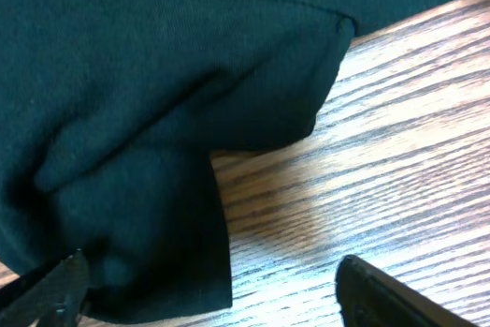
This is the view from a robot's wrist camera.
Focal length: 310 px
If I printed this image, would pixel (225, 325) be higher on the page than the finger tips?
No.
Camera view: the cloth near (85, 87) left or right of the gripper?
Pretty sure it's left.
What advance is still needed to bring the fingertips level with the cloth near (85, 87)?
Approx. 1.8 centimeters.
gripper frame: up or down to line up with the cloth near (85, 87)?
You'd move up.
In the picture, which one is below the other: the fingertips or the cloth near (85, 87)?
The fingertips appear below the cloth near (85, 87) in the picture.
